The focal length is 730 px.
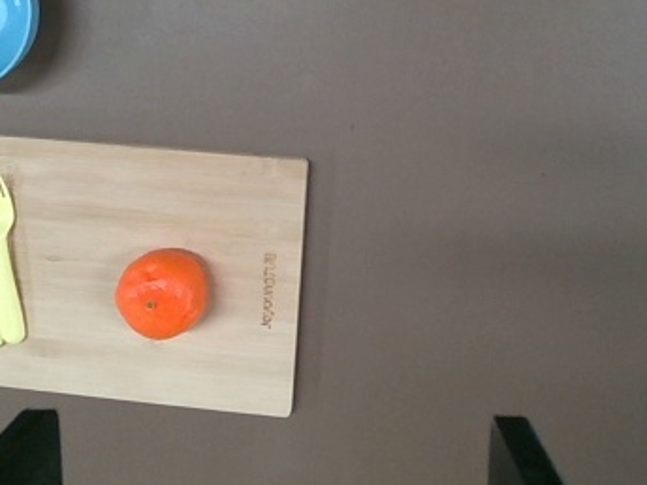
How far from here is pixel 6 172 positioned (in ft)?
2.099

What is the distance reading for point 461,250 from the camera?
641mm

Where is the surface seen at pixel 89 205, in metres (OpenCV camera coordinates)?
(-0.207, -0.033, 0.643)

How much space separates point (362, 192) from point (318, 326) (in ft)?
0.424

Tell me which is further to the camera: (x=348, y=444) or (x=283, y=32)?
(x=348, y=444)

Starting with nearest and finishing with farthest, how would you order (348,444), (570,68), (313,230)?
(570,68)
(313,230)
(348,444)

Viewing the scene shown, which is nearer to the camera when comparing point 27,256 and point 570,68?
point 570,68

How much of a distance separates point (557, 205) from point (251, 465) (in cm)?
37.2

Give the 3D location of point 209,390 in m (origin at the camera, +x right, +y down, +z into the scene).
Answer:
(-0.104, 0.134, 0.682)

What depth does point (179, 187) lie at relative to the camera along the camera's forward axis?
0.631 meters

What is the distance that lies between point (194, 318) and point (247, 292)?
58 millimetres

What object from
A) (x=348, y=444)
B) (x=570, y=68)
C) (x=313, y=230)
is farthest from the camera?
(x=348, y=444)

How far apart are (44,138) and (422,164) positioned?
334 mm

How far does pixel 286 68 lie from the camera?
2.000ft

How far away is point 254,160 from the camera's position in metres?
0.620

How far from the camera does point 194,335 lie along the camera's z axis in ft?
2.193

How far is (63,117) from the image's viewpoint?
0.635m

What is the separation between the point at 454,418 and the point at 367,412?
7.9cm

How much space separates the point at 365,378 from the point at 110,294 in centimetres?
24.4

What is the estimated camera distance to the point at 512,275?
25.35 inches

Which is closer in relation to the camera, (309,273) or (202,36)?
(202,36)

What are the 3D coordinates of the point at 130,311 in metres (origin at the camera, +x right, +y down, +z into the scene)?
(-0.158, 0.056, 0.604)

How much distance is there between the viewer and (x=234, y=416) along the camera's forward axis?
2.288 feet
